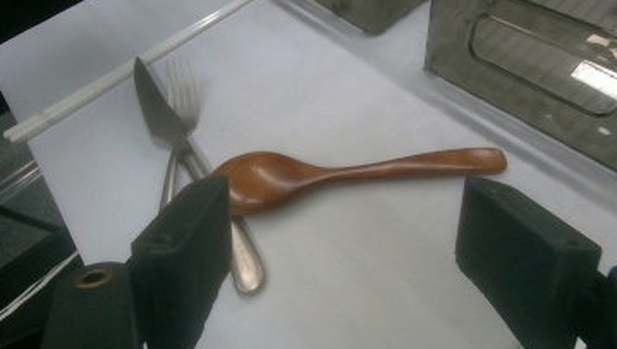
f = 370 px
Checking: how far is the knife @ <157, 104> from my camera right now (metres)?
The camera is 0.288 m from the knife @ <157, 104>.
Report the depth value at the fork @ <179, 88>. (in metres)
0.302 m or so.
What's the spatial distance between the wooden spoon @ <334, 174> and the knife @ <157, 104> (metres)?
I'd say 0.157 m.
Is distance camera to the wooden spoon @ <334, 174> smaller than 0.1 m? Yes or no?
No.
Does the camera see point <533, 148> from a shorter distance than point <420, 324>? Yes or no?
No.
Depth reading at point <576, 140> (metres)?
Point <576, 140> sits about 0.211 m away.
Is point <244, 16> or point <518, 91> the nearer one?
The closer one is point <518, 91>.
